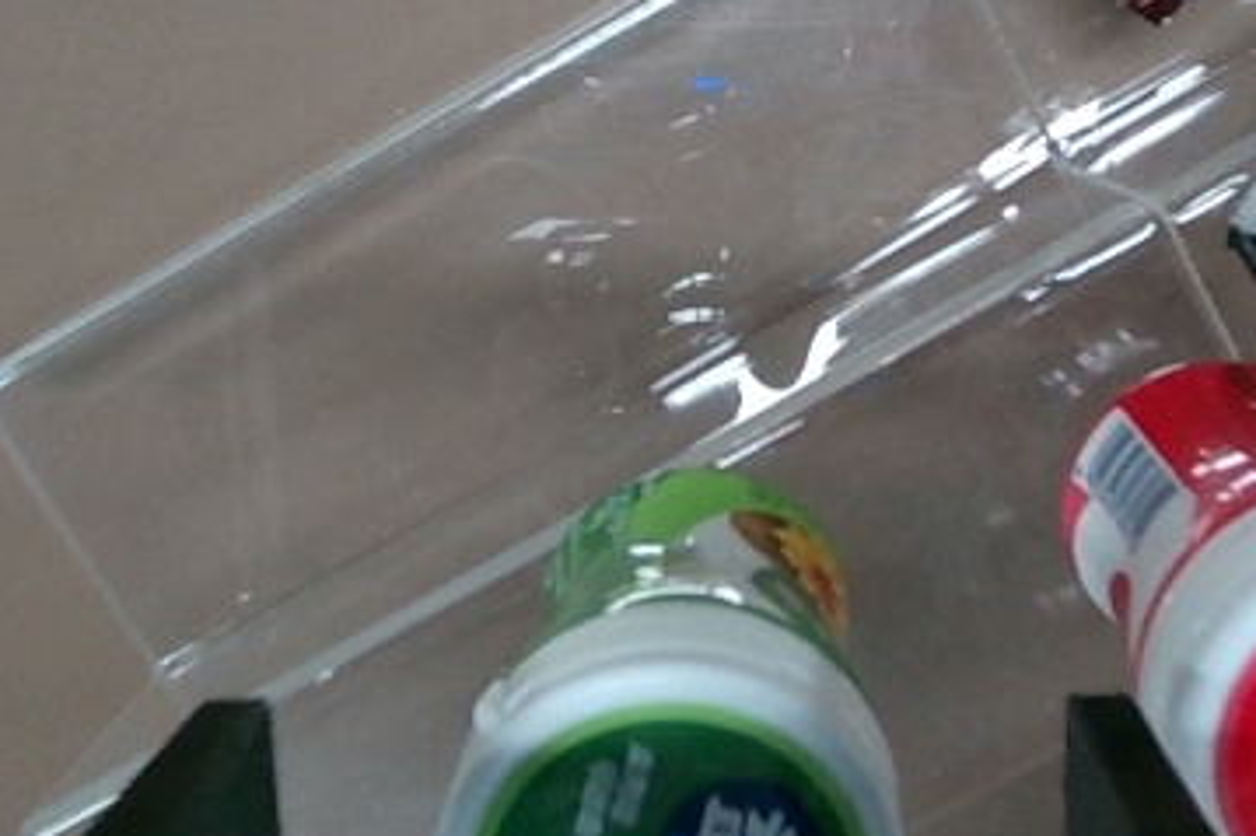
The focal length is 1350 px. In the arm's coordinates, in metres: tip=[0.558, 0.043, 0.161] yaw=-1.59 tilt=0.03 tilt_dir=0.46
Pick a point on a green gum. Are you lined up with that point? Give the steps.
Green gum: at (673, 820)
Where the gripper would land: (683, 710)
Gap right in the image: about -0.001 m
Gap up in the image: about -0.011 m
Image right, in the arm's axes = (cos(yaw), sin(yaw)) = (cos(-1.59), sin(-1.59)) = (-0.019, -1.000)
Image up, in the arm's axes = (-sin(yaw), cos(yaw)) = (1.000, -0.019)
Move = gap right * image right + gap up * image up = -0.001 * (-0.019, -1.000) + (-0.011) * (1.000, -0.019) = (-0.011, 0.001) m
New position = tip + move = (0.558, 0.043) + (-0.011, 0.001) = (0.547, 0.044) m
Length of the move = sqrt((-0.011)^2 + 0.001^2) = 0.011 m
Lined up (within 0.02 m)? 0.011 < 0.02, so yes
